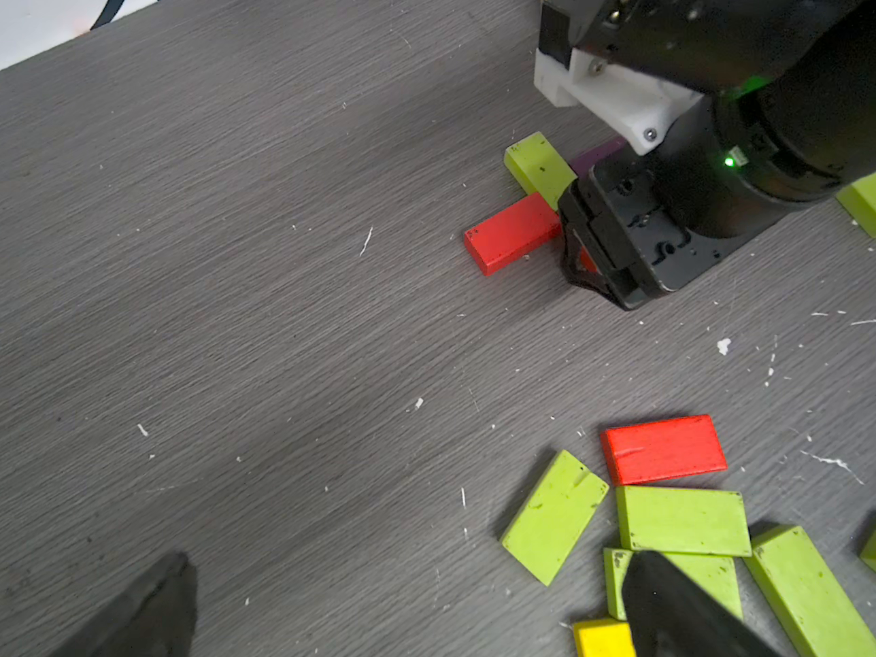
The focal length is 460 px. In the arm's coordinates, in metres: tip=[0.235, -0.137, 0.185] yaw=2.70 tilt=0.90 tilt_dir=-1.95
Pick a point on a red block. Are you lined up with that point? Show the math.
Red block: pixel (660, 450)
Going straight down, the gripper lands at: (427, 560)
Offset right in the image ≈ 0.130 m
Offset up in the image ≈ 0.051 m
Image right, in the arm's axes = (cos(yaw), sin(yaw)) = (cos(2.70), sin(2.70)) = (-0.904, 0.427)
Image up, in the arm's axes = (-sin(yaw), cos(yaw)) = (-0.427, -0.904)
Move = offset right × image right + offset up × image up = 0.130 × (-0.904, 0.427) + 0.051 × (-0.427, -0.904) = (-0.139, 0.009) m
Goal = tip + move = (0.235, -0.137) + (-0.139, 0.009) = (0.096, -0.128) m
Length of the move = √((-0.139)² + 0.009²) = 0.139 m
Lined up (within 0.02 m)? 0.139 ≥ 0.02, so no
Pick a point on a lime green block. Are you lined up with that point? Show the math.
Lime green block: pixel (836, 646)
Going straight down, the gripper lands at: (427, 560)
Offset right in the image ≈ 0.192 m
Offset up in the image ≈ -0.035 m
Image right, in the arm's axes = (cos(yaw), sin(yaw)) = (cos(2.70), sin(2.70)) = (-0.904, 0.427)
Image up, in the arm's axes = (-sin(yaw), cos(yaw)) = (-0.427, -0.904)
Move = offset right × image right + offset up × image up = 0.192 × (-0.904, 0.427) + (-0.035) × (-0.427, -0.904) = (-0.159, 0.114) m
Goal = tip + move = (0.235, -0.137) + (-0.159, 0.114) = (0.076, -0.023) m
Length of the move = √((-0.159)² + 0.114²) = 0.196 m
Lined up (within 0.02 m)? 0.196 ≥ 0.02, so no
